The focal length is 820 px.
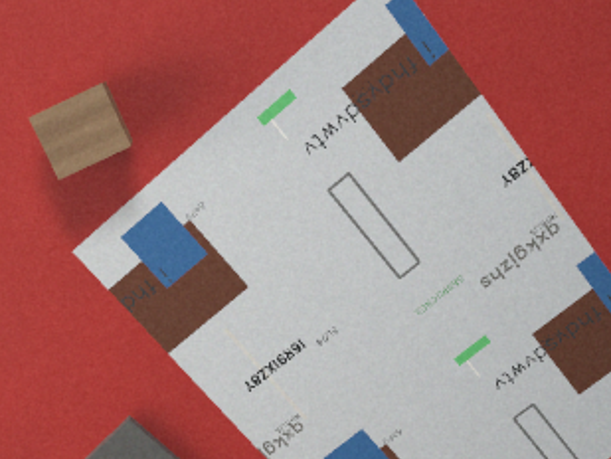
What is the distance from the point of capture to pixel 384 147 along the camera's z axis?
43.9cm

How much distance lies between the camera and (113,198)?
41.9 centimetres

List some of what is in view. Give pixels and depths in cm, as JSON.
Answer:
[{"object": "block", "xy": [82, 131], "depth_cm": 38.1}]

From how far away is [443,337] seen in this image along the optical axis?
0.47 meters

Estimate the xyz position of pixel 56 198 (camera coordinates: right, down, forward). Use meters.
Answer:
(-0.128, -0.017, 0.414)

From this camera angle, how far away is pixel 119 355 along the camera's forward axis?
0.44 metres

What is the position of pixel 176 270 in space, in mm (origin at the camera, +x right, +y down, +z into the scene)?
(-68, 21, 432)

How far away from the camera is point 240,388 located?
45.2 cm

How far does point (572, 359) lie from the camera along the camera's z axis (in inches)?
19.01

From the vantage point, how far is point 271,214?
43.5 cm

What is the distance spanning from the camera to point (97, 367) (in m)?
0.43
